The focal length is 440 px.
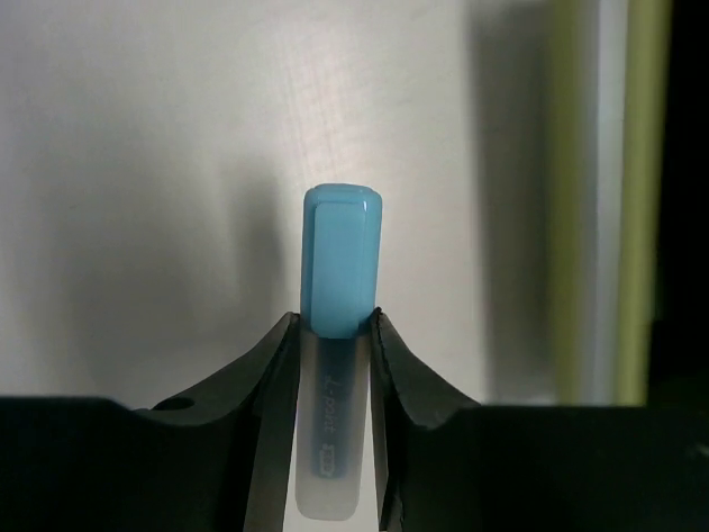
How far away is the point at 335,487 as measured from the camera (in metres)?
0.152

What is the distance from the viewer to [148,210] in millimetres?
195

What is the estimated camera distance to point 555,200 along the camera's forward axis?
22.2cm

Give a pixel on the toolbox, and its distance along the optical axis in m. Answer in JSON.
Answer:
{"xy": [642, 199], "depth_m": 0.169}

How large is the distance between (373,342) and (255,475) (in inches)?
2.20

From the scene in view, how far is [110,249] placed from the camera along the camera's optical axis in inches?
7.65

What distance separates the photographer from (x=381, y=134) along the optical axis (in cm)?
21.3

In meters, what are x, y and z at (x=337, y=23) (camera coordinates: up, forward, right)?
(0.108, 0.197, -0.008)

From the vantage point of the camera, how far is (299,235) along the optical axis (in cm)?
21.4

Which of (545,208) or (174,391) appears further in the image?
(545,208)

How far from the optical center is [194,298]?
0.208 meters

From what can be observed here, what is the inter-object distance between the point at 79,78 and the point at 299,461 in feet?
0.566

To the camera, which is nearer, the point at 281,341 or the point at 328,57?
the point at 281,341

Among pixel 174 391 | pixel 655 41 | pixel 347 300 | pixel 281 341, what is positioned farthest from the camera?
pixel 174 391

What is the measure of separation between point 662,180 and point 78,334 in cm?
29.7

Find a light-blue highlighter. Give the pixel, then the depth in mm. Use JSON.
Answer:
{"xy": [341, 261], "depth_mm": 131}

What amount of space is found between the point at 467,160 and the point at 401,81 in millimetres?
52

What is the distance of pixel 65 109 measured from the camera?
179 mm

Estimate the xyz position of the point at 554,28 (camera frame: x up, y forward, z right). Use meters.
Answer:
(0.114, 0.211, 0.096)
